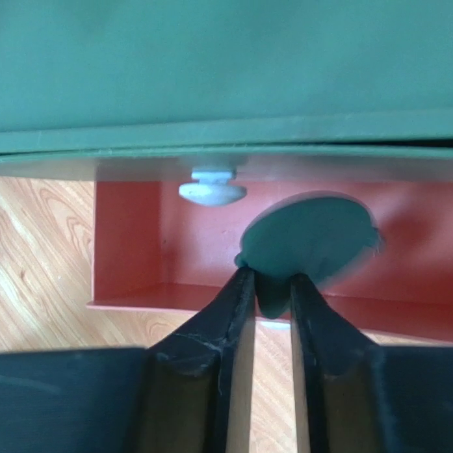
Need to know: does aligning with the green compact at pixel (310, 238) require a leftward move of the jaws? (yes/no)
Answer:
no
